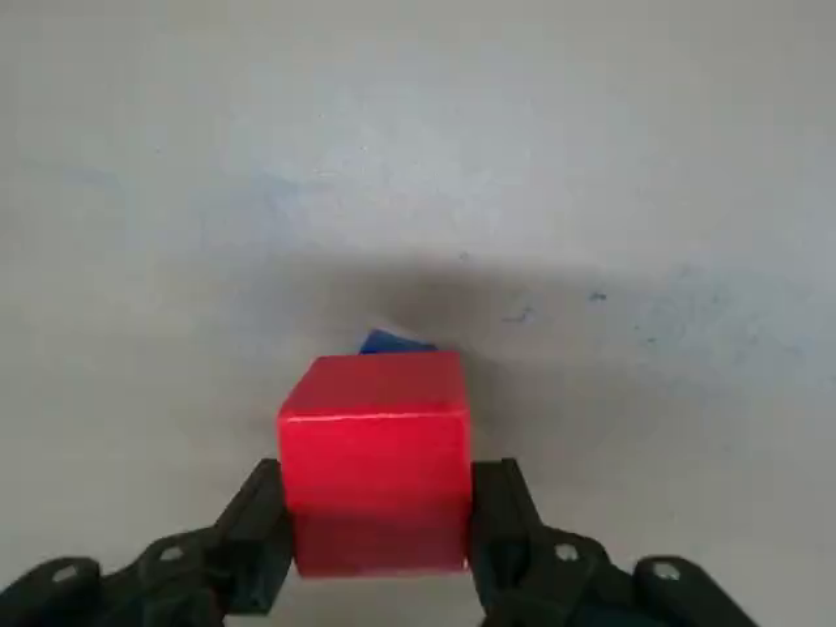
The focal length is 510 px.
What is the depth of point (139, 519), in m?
0.247
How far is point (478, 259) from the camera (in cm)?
22.4
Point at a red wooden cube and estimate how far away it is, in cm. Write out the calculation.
Pixel: (376, 459)
Endpoints: (281, 469), (470, 458)
Size in the image = √((470 − 281)² + (469 − 458)²) = 189 px
Real size ≈ 4.4 cm
Distance = focal length × real size / size in the image = 510 × 4.4 / 189 = 11.9 cm
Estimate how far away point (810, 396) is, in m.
0.232
